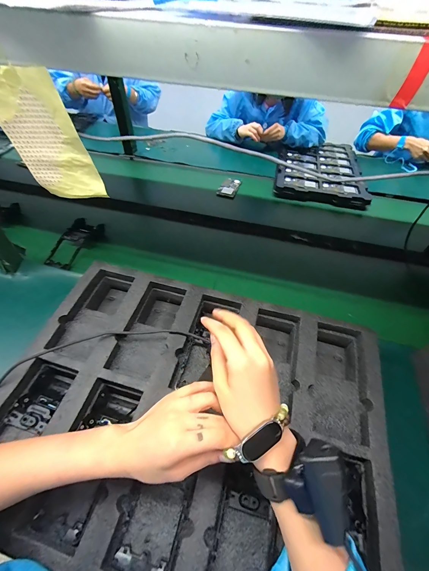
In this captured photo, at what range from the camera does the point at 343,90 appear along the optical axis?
0.254 meters

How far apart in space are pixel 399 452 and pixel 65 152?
2.463 feet

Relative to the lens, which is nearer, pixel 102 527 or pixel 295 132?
pixel 102 527

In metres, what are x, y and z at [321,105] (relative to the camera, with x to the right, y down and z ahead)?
(0.475, -0.796, 1.116)

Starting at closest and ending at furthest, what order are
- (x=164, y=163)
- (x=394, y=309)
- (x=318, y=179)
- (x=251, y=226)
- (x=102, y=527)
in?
1. (x=102, y=527)
2. (x=394, y=309)
3. (x=251, y=226)
4. (x=318, y=179)
5. (x=164, y=163)

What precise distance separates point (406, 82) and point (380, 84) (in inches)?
0.86

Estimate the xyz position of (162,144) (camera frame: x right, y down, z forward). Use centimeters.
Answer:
(-23.8, -64.9, 115.9)

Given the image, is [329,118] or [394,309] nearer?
[394,309]

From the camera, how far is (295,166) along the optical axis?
102.7 cm

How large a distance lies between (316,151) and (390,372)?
3.332 ft

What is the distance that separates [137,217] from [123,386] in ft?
1.926

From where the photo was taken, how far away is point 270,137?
108.5 centimetres

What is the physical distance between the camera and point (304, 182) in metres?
0.938

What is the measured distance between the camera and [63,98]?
1308 millimetres

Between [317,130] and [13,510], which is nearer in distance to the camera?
[13,510]

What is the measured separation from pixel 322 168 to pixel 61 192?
0.964 m

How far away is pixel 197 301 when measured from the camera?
50.0cm

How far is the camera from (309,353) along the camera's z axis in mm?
446

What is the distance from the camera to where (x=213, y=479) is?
0.339 meters

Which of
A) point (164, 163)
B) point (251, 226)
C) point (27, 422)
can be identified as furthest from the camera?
point (164, 163)

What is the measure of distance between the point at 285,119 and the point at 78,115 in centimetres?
112.2

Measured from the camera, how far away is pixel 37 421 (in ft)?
1.276

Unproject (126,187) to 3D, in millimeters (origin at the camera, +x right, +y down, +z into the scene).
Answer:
(-316, -353, 902)
